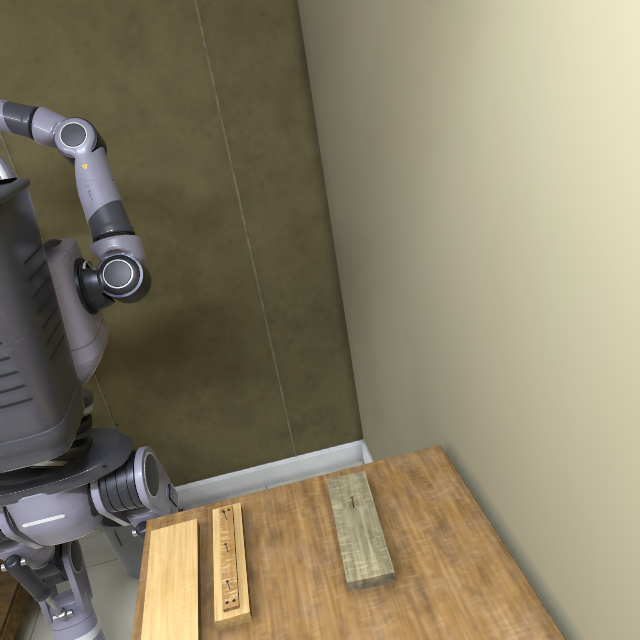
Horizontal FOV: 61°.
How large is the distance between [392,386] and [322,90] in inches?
32.22

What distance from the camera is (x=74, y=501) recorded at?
109.2 cm

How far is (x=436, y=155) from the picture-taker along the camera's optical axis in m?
0.793

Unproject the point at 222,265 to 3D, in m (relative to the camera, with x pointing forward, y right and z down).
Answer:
(1.802, -0.322, -0.180)

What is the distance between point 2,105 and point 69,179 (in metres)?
0.521

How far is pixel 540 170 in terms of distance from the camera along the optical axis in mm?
540

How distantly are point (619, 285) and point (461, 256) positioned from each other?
1.092 ft

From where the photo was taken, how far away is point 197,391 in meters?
1.972

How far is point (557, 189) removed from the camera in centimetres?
51.9

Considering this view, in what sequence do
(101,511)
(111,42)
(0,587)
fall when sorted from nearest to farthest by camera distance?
(101,511), (111,42), (0,587)

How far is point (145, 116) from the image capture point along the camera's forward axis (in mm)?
1581

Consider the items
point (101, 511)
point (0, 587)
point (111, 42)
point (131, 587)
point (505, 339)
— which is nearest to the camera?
point (505, 339)

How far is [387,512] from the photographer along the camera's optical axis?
0.916 meters

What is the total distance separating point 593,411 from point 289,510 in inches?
22.79

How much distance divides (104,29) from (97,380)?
1.087 meters

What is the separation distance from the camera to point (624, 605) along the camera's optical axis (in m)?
0.566

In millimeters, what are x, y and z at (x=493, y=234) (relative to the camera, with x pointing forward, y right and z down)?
(670, 213, -105)

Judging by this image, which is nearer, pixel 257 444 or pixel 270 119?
pixel 270 119

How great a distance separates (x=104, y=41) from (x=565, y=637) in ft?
5.503

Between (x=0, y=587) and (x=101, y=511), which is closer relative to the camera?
(x=101, y=511)

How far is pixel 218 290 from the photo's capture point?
183.4 cm

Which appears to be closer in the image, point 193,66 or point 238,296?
point 193,66

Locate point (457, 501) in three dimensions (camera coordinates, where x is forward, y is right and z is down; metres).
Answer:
(0.914, 0.230, 0.304)
